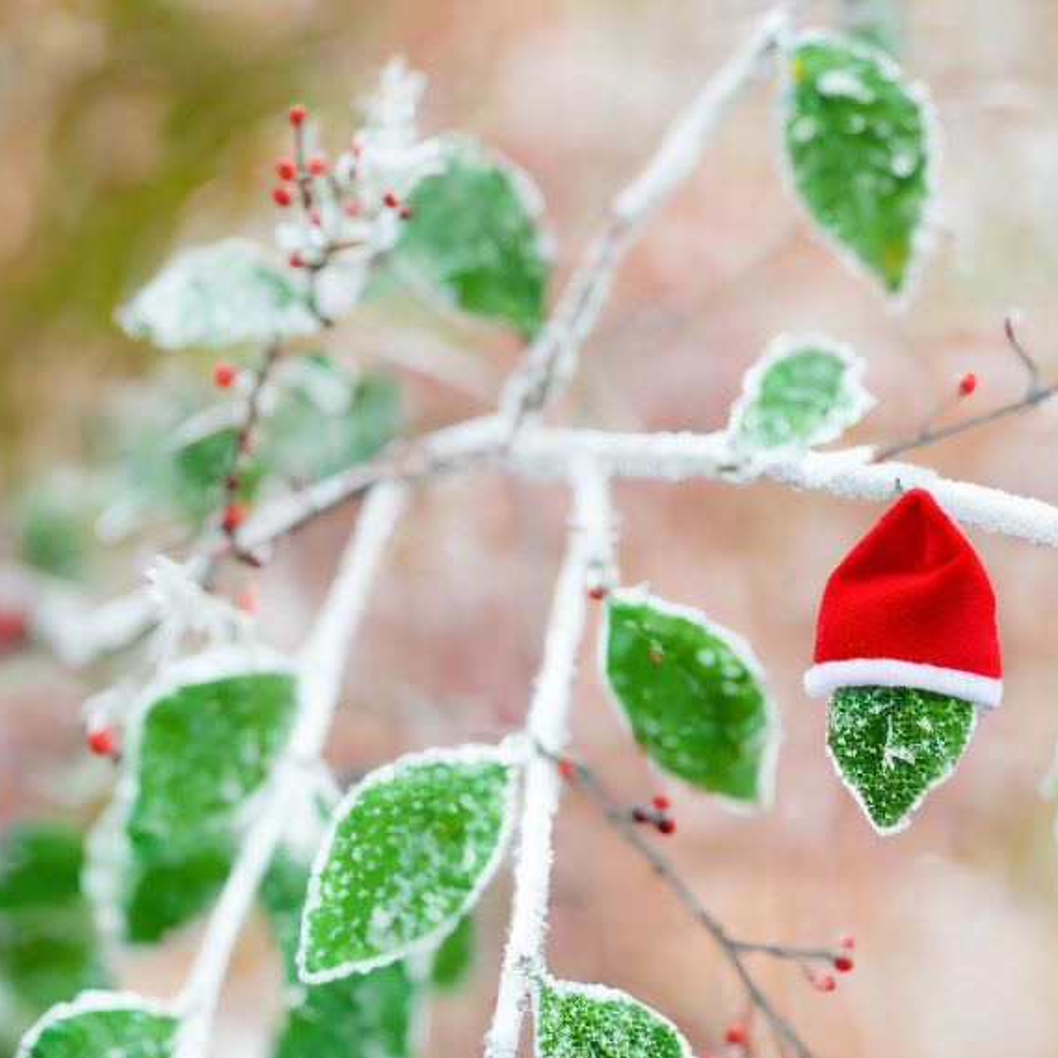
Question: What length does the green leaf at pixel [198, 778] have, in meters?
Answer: I make the green leaf at pixel [198, 778] about 0.06 m.

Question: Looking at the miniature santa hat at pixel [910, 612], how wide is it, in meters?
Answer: Looks like 0.03 m.

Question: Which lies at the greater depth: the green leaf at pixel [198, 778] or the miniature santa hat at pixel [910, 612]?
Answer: The green leaf.

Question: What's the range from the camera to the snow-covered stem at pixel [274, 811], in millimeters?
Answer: The camera is 329 mm from the snow-covered stem at pixel [274, 811].

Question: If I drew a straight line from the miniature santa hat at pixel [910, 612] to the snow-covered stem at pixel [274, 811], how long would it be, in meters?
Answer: I get 0.15 m.

